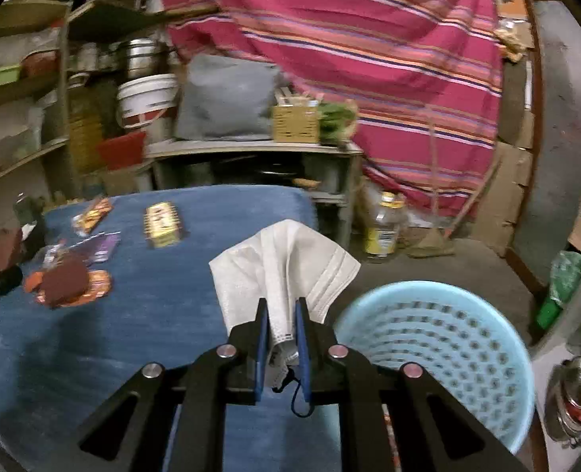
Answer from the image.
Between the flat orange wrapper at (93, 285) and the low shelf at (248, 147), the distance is 25.6 inches.
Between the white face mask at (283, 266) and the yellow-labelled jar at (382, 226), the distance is 40.9 inches.
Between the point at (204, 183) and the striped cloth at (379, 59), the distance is 39.9 inches.
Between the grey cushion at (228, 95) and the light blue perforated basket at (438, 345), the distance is 36.5 inches.
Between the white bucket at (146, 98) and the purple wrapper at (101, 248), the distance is 33.7 inches.
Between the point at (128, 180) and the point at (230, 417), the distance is 33.2 inches.
